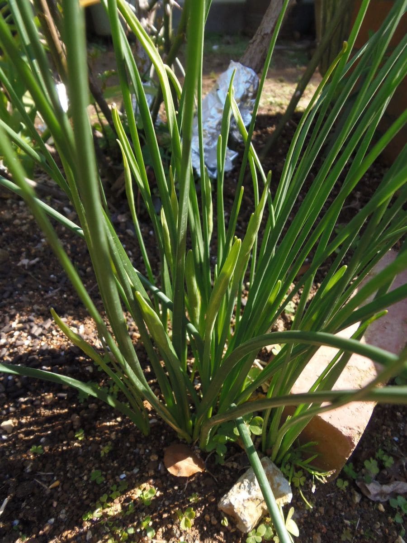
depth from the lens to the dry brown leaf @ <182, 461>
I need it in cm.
I'd estimate 48.4 centimeters.
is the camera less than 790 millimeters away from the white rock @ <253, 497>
yep
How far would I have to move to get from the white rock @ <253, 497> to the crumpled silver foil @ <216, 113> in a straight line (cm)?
Around 59.9 centimeters.
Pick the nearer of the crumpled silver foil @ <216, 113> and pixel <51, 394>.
Pixel <51, 394>, by the look of it.
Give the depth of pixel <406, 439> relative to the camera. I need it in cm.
Roughly 56.9 centimeters from the viewpoint.
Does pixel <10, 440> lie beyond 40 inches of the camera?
nope
